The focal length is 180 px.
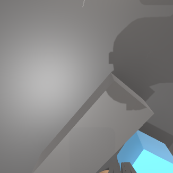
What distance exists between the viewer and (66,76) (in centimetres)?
16.2

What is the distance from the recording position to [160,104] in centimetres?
16.4

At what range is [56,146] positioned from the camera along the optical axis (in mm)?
143

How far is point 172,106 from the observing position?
163mm

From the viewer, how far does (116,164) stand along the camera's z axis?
0.277 ft

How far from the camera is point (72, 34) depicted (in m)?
0.153

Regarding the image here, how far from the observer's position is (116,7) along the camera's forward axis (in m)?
0.146

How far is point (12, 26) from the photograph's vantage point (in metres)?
0.154
